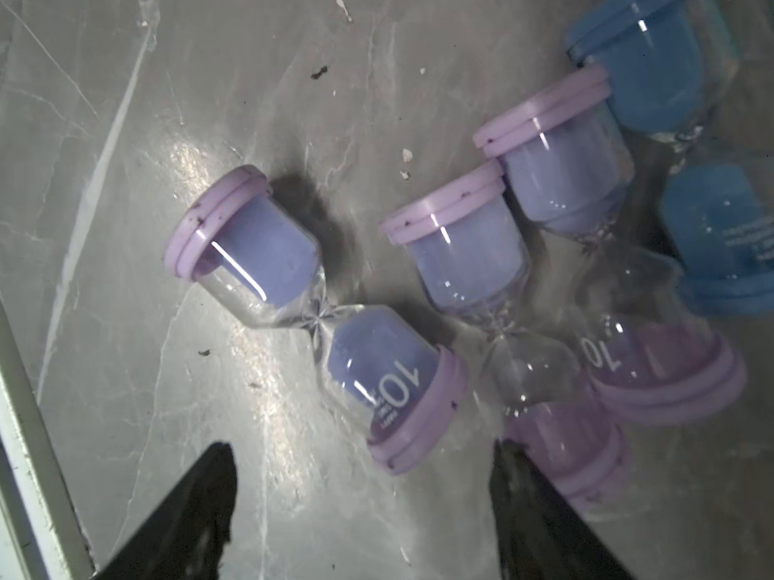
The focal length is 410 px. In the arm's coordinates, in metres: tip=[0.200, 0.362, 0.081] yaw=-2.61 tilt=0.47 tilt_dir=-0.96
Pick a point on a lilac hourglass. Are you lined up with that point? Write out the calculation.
Lilac hourglass: at (316, 318)
Going straight down, the gripper lands at: (362, 406)
Offset right in the picture ≈ -0.018 m
Offset up in the picture ≈ 0.019 m
Picture right, in the arm's axes = (cos(yaw), sin(yaw)) = (cos(-2.61), sin(-2.61)) = (-0.862, -0.507)
Picture up, in the arm's axes = (-sin(yaw), cos(yaw)) = (0.507, -0.862)
Move = offset right × picture right + offset up × picture up = -0.018 × (-0.862, -0.507) + 0.019 × (0.507, -0.862) = (0.025, -0.007) m
New position = tip + move = (0.200, 0.362) + (0.025, -0.007) = (0.225, 0.355) m
Length of the move = √(0.025² + (-0.007)²) = 0.026 m
Lined up (within 0.02 m)? 0.026 ≥ 0.02, so no
